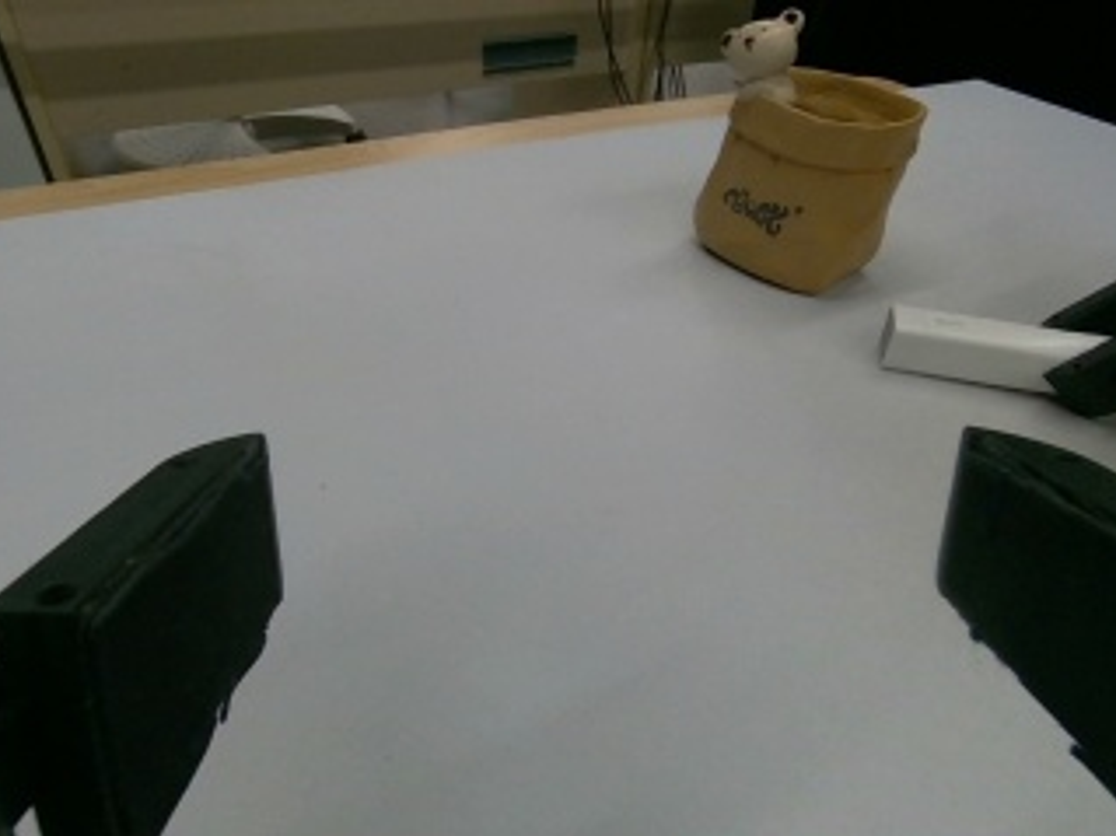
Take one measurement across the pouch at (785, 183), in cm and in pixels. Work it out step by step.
Actual size ≈ 10.0 cm
Edges: (752, 273), (828, 70)
Size in pixels = √((828 − 752)² + (273 − 70)²) = 217 px
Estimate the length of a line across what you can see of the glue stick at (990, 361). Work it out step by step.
Actual size ≈ 2.5 cm
Edges: (987, 386), (997, 321)
Size in pixels = √((997 − 987)² + (386 − 321)²) = 66 px
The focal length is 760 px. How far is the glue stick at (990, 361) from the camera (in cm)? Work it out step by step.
Depth = focal length × actual size / size in pixels = 760 × 2.5 / 66 = 28.8 cm
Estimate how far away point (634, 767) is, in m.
0.170
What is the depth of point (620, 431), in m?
0.261
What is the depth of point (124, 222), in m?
0.371
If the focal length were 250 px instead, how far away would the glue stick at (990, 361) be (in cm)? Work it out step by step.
Depth = focal length × actual size / size in pixels = 250 × 2.5 / 66 = 9.5 cm
